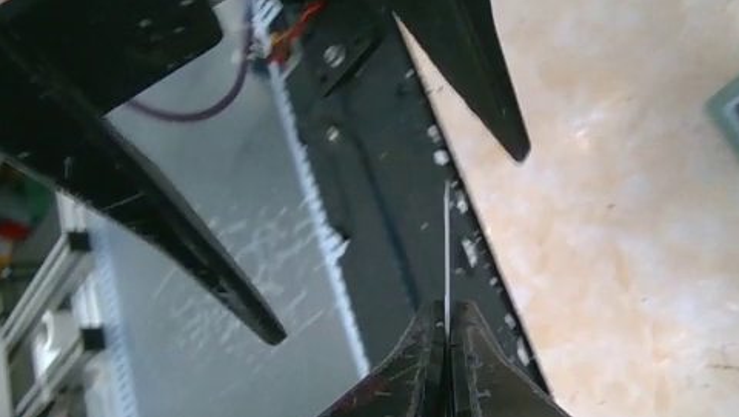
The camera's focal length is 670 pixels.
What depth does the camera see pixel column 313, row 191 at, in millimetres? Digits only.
492
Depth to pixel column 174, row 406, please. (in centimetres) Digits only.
64.0
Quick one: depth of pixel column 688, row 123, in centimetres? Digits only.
28.3
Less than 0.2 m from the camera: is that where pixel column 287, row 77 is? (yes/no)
no
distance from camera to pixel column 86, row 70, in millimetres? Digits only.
171
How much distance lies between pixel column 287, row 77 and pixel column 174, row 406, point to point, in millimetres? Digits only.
326
